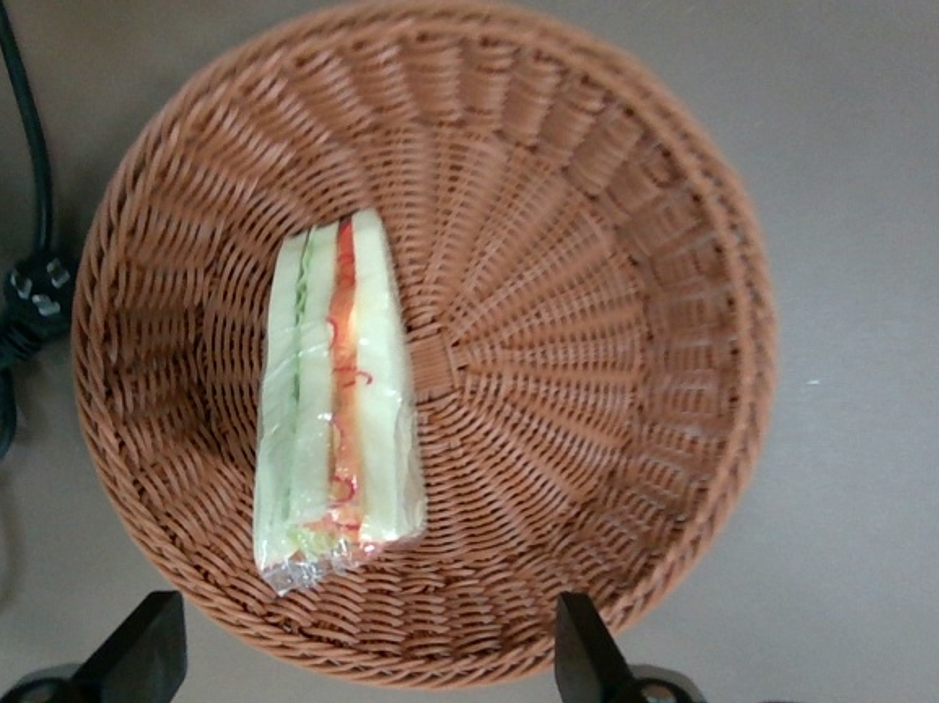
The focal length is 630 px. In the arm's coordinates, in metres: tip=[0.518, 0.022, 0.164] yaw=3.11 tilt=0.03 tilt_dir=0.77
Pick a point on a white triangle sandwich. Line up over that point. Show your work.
White triangle sandwich: pixel (339, 409)
Going straight down, the gripper lands at: (386, 539)
Gap right in the picture ≈ -0.018 m
Gap up in the picture ≈ 0.037 m
Picture right, in the arm's axes = (cos(yaw), sin(yaw)) = (cos(3.11), sin(3.11)) = (-1.000, 0.032)
Picture up, in the arm's axes = (-sin(yaw), cos(yaw)) = (-0.032, -1.000)
Move = gap right * picture right + gap up * picture up = -0.018 * (-1.000, 0.032) + 0.037 * (-0.032, -1.000) = (0.017, -0.038) m
New position = tip + move = (0.518, 0.022) + (0.017, -0.038) = (0.535, -0.016) m
Distance to move = sqrt(0.017^2 + (-0.038)^2) = 0.042 m
Lined up before moving (within 0.02 m)? 0.042 >= 0.02, so no
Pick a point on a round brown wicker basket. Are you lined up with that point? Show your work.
Round brown wicker basket: pixel (614, 311)
Going straight down, the gripper lands at: (386, 539)
Gap right in the picture ≈ 0.101 m
Gap up in the picture ≈ 0.065 m
Picture right, in the arm's axes = (cos(yaw), sin(yaw)) = (cos(3.11), sin(3.11)) = (-1.000, 0.032)
Picture up, in the arm's axes = (-sin(yaw), cos(yaw)) = (-0.032, -1.000)
Move = gap right * picture right + gap up * picture up = 0.101 * (-1.000, 0.032) + 0.065 * (-0.032, -1.000) = (-0.103, -0.062) m
New position = tip + move = (0.518, 0.022) + (-0.103, -0.062) = (0.415, -0.040) m
Distance to move = sqrt((-0.103)^2 + (-0.062)^2) = 0.120 m
Lined up (within 0.02 m)? 0.120 >= 0.02, so no
